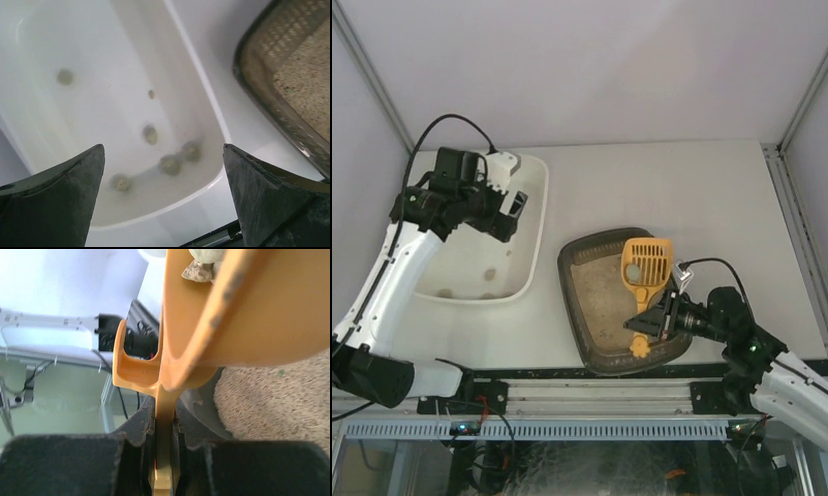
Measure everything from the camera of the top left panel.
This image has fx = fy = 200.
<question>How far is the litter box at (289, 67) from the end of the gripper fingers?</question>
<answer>30.7 centimeters</answer>
